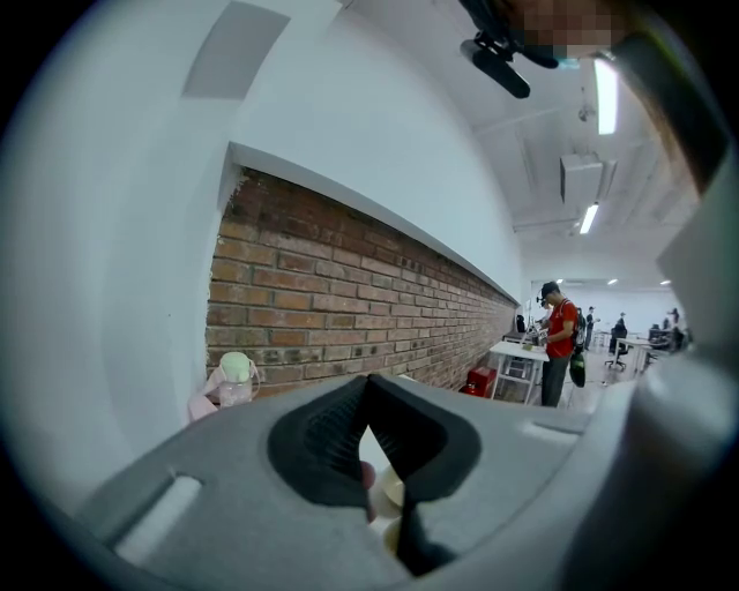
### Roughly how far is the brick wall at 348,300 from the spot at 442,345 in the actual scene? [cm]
82.9 cm

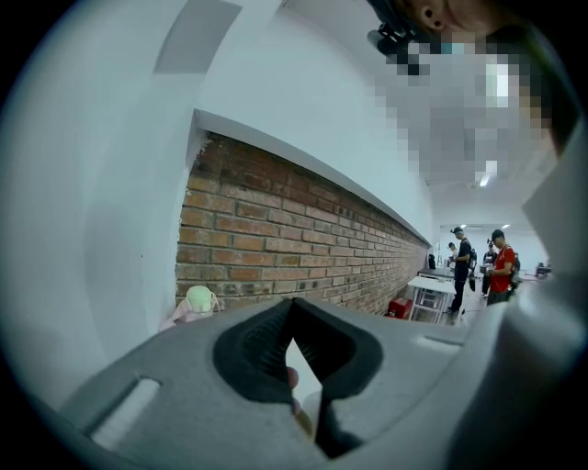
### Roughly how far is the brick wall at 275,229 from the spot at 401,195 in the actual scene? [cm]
119.5 cm

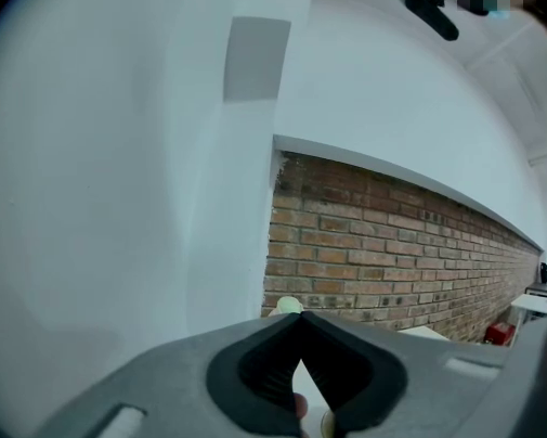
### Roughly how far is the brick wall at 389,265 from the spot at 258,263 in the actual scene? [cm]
52.9 cm

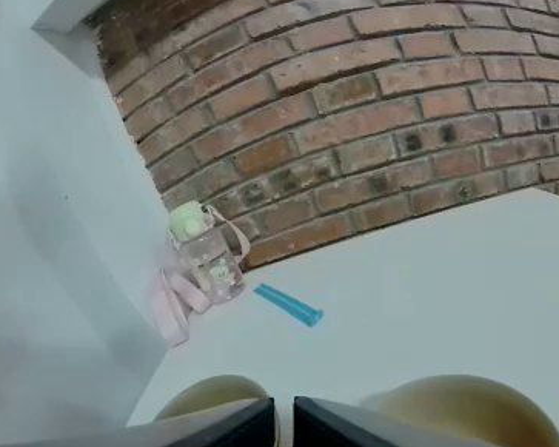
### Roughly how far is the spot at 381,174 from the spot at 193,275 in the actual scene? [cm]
40.0 cm

